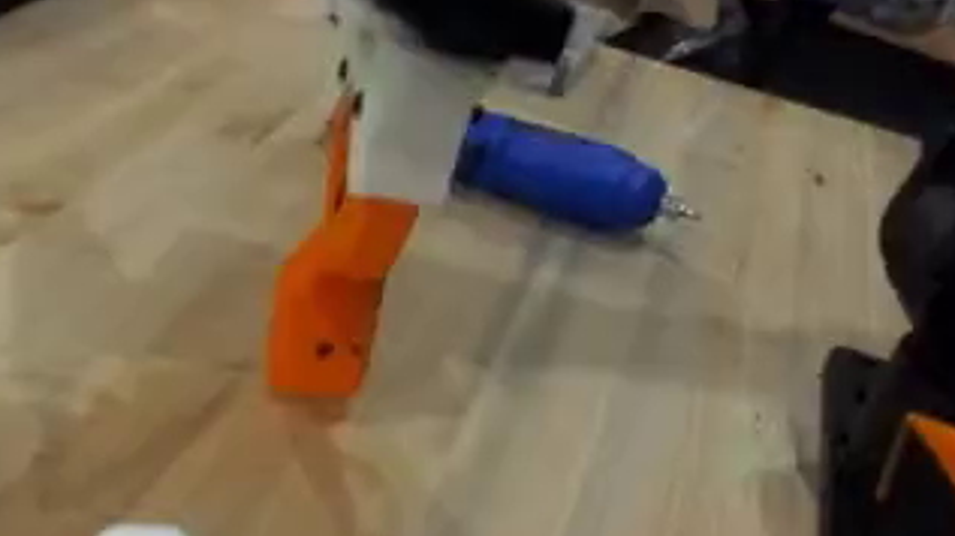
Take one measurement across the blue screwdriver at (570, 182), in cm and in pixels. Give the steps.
True size ~ 4.8 cm
Endpoints: (559, 220), (584, 136)
Size in pixels = sqrt((584 - 559)**2 + (220 - 136)**2) = 88 px
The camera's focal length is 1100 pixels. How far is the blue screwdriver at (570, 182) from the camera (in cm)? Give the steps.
Distance from the camera = focal length * true size / size in pixels = 1100 * 4.8 / 88 = 60.0 cm
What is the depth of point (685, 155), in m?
0.756
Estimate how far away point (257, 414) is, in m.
0.444
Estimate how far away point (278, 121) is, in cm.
66.7
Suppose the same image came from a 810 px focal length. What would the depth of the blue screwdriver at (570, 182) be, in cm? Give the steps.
Distance from the camera = focal length * true size / size in pixels = 810 * 4.8 / 88 = 44.2 cm
